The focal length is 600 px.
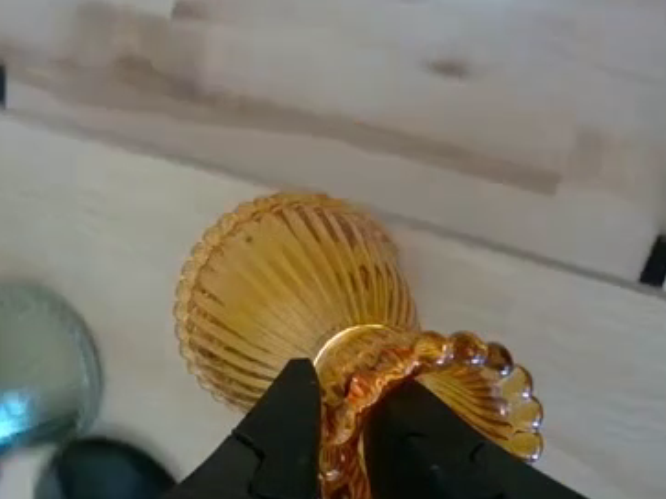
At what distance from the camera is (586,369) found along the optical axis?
0.588ft

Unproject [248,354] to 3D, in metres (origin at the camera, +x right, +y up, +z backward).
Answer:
(-0.019, -0.024, -0.132)

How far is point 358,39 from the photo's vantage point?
31.3 centimetres

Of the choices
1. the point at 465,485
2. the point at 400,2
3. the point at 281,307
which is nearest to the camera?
the point at 465,485

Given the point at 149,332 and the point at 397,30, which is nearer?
the point at 149,332

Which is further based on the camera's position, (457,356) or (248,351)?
(248,351)

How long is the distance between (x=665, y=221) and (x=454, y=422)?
26.8cm

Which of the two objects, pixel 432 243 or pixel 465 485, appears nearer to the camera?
pixel 465 485

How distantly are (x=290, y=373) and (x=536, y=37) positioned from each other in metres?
0.255

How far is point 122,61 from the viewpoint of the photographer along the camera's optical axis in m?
0.342

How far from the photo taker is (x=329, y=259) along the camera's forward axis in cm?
13.8

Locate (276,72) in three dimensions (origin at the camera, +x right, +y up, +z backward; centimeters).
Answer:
(-3.1, 9.5, -32.5)

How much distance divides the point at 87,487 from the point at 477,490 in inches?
7.65

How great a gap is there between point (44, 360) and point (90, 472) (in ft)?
0.157

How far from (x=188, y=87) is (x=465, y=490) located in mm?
314

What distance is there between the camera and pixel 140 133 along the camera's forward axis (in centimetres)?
34.7

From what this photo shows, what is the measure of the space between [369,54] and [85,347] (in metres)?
0.203

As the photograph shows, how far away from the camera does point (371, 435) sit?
0.288 feet

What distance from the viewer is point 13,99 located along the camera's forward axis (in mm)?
361

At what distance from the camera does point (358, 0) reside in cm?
30.9

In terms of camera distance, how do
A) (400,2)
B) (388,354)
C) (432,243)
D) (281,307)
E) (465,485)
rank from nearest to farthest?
(465,485), (388,354), (281,307), (432,243), (400,2)

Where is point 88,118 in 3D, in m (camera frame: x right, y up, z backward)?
(-0.148, 0.079, -0.352)

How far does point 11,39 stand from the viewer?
0.354 metres
